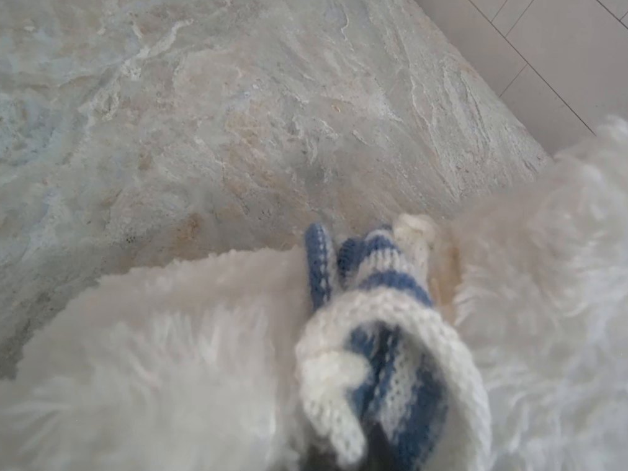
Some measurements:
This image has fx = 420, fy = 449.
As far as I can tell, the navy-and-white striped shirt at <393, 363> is 0.09 meters from the camera.
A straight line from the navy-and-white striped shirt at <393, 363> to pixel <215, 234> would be 0.26 meters long.
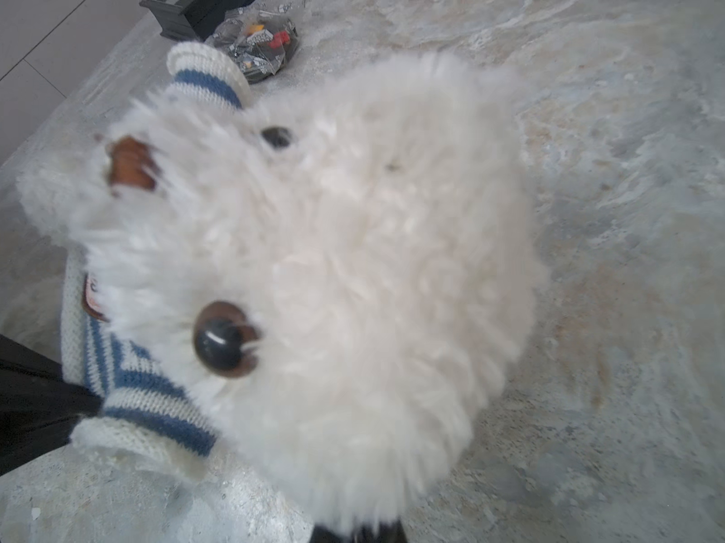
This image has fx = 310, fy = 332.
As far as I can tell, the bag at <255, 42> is 0.30 meters from the camera.
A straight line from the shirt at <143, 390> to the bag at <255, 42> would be 0.31 meters long.
